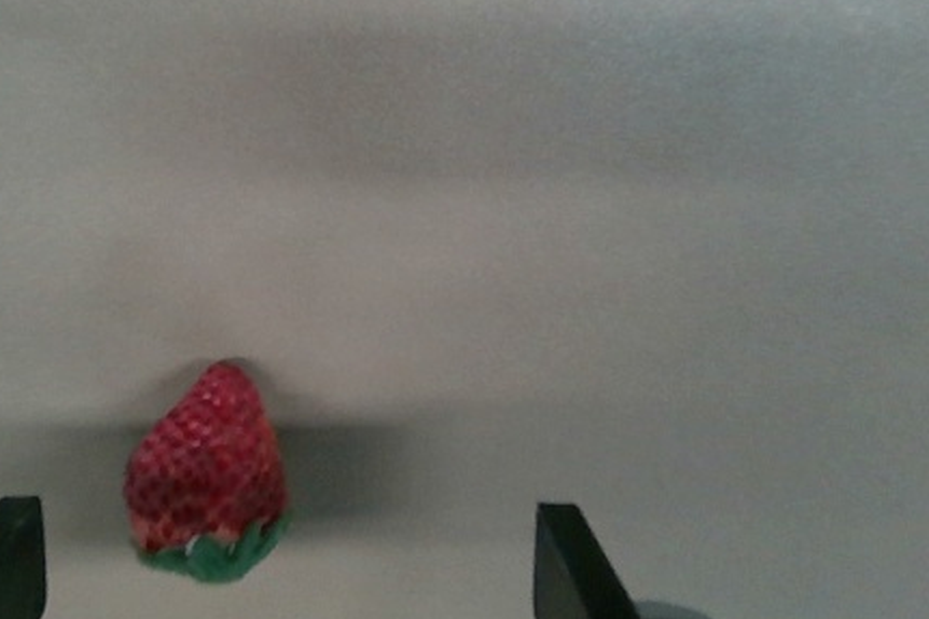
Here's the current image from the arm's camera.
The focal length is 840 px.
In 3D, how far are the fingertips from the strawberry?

approx. 2.3 centimetres

